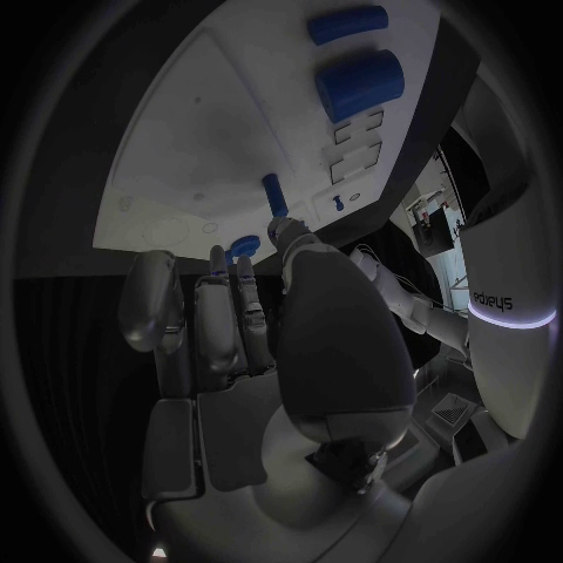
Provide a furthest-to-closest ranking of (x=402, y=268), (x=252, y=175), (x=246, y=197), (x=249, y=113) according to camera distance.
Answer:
1. (x=402, y=268)
2. (x=246, y=197)
3. (x=252, y=175)
4. (x=249, y=113)

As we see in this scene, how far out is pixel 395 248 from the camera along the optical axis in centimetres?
118.7

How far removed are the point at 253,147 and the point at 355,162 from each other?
0.404ft

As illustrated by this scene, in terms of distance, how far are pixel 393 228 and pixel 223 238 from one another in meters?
1.552

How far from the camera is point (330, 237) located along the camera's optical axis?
0.510 meters

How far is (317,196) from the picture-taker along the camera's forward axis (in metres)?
0.234

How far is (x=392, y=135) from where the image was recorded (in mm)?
140

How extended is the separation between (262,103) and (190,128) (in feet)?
0.176

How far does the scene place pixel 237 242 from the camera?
0.279 m

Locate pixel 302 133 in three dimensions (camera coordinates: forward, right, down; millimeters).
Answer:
(124, 23, -113)

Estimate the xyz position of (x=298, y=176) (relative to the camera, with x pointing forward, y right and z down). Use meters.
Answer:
(0.182, 0.026, -0.106)

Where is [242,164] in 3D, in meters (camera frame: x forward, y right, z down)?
(0.123, -0.031, -0.082)

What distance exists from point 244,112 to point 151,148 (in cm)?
6.5

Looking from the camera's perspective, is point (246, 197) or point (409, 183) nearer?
point (246, 197)

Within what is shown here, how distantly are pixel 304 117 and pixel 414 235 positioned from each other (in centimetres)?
180.6

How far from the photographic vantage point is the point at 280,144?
132 millimetres

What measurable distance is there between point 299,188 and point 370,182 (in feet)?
0.455

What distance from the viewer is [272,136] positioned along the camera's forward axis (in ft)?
0.352

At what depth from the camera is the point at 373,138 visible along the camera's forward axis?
125 millimetres

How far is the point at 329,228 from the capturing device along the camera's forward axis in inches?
16.47

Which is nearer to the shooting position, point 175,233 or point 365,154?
point 365,154

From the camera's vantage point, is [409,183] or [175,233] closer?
[175,233]

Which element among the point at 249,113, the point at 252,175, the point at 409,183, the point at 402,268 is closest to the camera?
the point at 249,113
